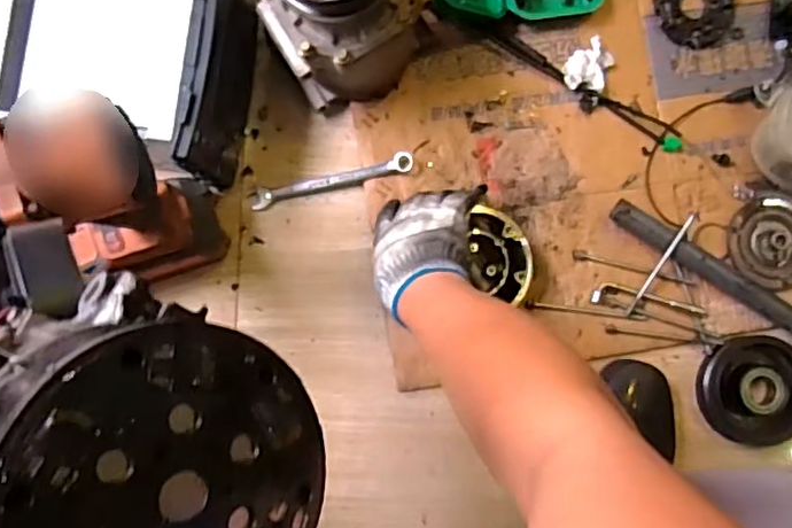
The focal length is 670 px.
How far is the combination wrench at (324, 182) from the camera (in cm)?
69.2
